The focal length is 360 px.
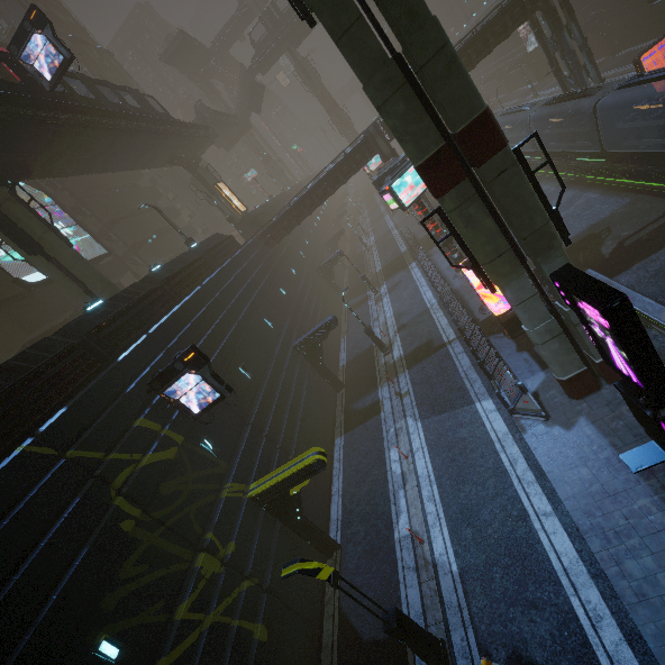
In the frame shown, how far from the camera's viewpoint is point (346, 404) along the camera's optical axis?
24.2 meters

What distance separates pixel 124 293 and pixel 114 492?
9.57m

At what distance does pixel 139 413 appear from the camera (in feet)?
41.1

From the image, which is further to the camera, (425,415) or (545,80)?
(545,80)

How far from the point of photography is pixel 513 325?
17.6 metres

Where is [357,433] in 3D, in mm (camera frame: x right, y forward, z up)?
(1469, 20961, -5905)

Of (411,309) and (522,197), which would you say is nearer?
(522,197)

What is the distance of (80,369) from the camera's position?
12.1 metres

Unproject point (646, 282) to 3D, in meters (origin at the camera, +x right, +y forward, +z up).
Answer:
(14.22, 16.58, 2.25)

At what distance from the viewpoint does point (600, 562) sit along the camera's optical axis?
371 inches

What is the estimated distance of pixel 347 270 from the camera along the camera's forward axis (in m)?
52.4

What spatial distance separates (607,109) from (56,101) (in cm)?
3022

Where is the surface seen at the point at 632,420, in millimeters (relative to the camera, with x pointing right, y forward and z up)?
(9521, 11501, -2807)

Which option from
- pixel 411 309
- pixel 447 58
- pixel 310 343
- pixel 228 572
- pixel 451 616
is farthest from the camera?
pixel 411 309

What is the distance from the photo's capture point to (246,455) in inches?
599

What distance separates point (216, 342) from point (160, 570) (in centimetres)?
1029

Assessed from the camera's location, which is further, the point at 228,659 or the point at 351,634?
the point at 351,634

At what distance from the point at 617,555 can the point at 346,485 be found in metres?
11.3

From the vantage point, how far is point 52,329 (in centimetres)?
2467

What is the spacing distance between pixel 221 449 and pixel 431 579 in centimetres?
899

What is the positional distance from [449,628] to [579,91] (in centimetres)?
2848

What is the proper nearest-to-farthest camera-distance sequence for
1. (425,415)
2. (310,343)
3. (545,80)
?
(425,415)
(310,343)
(545,80)

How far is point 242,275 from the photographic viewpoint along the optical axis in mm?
24952
